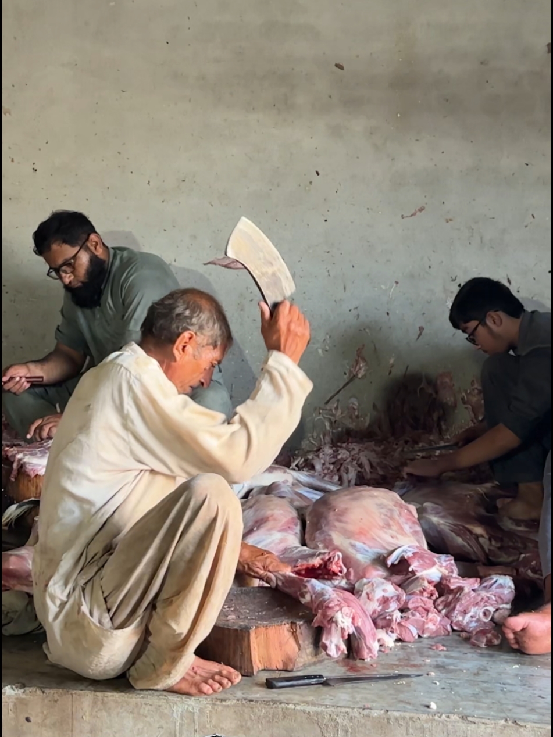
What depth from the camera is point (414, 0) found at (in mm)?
3434

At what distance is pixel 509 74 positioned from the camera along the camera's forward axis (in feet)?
11.2

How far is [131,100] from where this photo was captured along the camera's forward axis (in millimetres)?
3430

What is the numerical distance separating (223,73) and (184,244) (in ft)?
2.62

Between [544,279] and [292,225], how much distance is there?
1.16 m

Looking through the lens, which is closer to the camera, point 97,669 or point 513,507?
point 97,669

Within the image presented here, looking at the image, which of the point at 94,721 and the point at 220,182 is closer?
the point at 94,721

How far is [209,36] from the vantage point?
343 centimetres

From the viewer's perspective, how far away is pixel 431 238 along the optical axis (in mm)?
3416

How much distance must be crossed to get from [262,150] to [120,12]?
36.4 inches

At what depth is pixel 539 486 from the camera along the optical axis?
311 cm

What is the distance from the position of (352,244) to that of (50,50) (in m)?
1.66

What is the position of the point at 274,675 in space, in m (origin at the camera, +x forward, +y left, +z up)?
(2.20, 0.01, -0.90)

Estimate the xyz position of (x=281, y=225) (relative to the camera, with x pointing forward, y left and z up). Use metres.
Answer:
(3.39, -0.02, 0.65)

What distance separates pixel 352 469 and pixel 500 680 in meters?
1.26

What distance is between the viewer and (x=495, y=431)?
320 centimetres

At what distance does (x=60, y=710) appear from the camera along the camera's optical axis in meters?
2.10

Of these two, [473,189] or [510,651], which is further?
[473,189]

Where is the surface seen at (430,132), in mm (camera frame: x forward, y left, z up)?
(3410, -700, 1074)

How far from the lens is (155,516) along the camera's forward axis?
195 centimetres

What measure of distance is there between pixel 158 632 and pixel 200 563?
24cm
